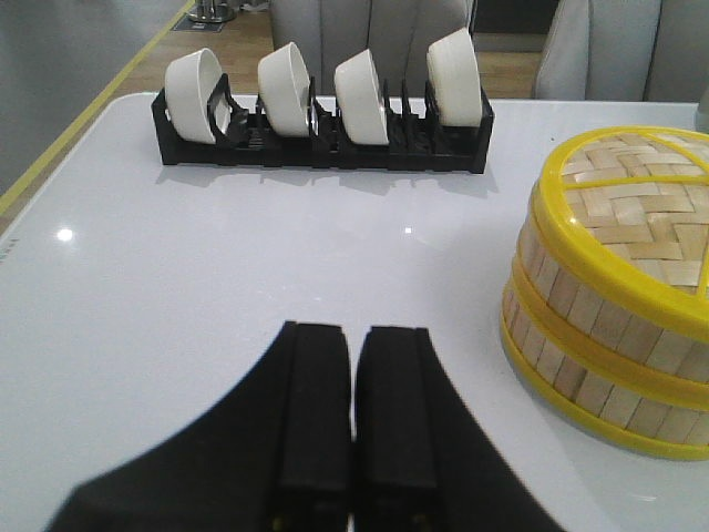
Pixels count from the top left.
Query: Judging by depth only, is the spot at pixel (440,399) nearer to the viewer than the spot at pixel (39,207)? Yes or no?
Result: yes
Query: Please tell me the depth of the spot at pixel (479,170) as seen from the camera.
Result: approx. 67.7 centimeters
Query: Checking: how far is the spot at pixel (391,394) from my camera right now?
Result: approx. 9.2 centimeters
